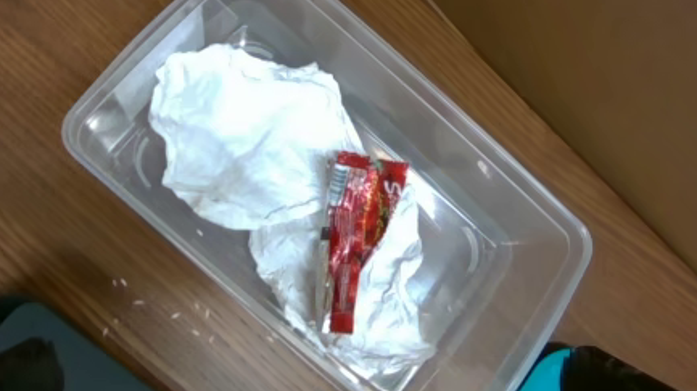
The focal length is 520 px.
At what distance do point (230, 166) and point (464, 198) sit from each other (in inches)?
7.80

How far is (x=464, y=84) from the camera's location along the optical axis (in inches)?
19.21

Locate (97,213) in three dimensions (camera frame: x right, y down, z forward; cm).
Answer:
(-18.9, 1.3, 38.1)

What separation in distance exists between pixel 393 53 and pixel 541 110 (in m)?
0.21

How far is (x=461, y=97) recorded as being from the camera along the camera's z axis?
48.5 centimetres

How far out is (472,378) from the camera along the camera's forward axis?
429 millimetres

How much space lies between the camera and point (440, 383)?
16.94 inches

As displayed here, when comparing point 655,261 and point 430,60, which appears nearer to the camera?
point 430,60

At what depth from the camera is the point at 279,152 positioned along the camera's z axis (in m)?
0.40

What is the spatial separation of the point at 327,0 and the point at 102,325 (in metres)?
0.28

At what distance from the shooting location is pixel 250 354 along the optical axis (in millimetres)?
400

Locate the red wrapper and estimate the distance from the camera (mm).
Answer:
(353, 235), 392 mm

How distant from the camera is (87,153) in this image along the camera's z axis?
0.998 ft

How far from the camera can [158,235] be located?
393 millimetres

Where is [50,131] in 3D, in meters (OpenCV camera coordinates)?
(-0.226, -0.049, 0.379)

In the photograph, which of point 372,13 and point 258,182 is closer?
point 258,182

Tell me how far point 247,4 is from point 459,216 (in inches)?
9.89
